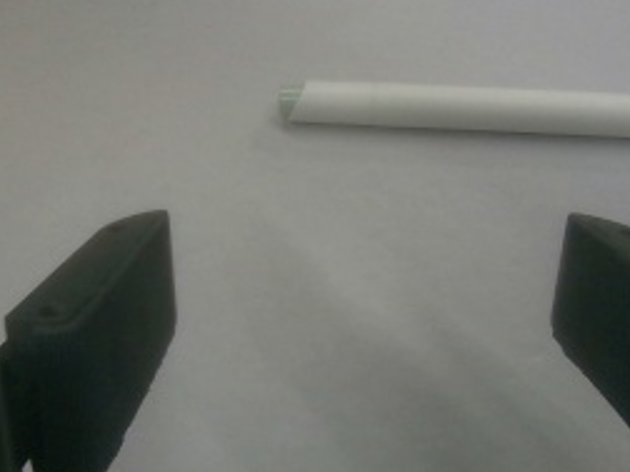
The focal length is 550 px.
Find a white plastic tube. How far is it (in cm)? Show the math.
Position in the image: (356, 103)
Endpoints: (541, 134), (543, 92)
Apparent size = √((543 − 541)² + (134 − 92)²) = 42 px
Physical size ≈ 1.2 cm
Distance from the camera = focal length × physical size / apparent size = 550 × 1.2 / 42 = 15.7 cm
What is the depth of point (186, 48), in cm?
19.2
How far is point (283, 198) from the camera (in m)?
0.156
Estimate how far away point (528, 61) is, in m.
0.178
